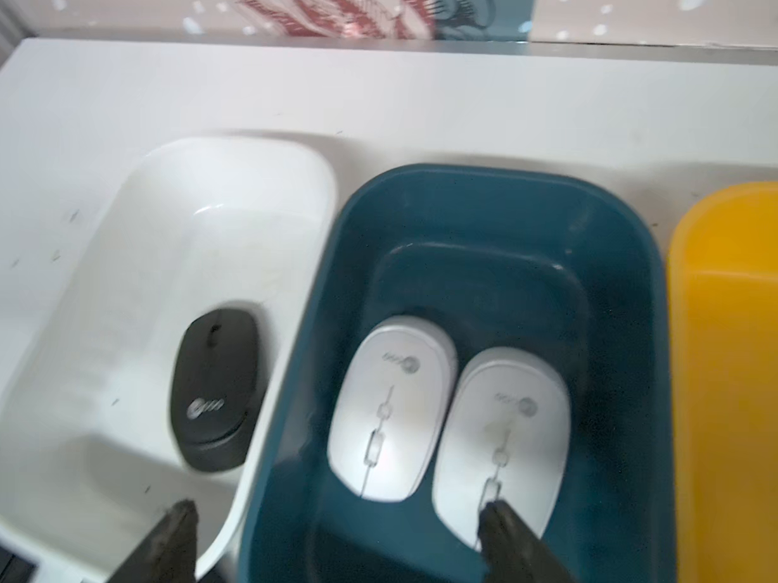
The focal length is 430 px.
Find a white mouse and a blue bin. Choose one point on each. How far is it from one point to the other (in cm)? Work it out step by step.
White mouse: at (391, 404), depth: about 23.3 cm
Blue bin: at (518, 257), depth: about 27.8 cm
Gap across the image: about 11.7 cm
Depth gap = 27.8 - 23.3 = 4.5 cm
Straight-line distance = sqrt(gap across the image^2 + depth gap^2) = sqrt(11.7^2 + 4.5^2) = 12.5 cm
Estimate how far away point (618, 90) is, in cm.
32.8
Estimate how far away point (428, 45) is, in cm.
41.6
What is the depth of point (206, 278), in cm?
32.9
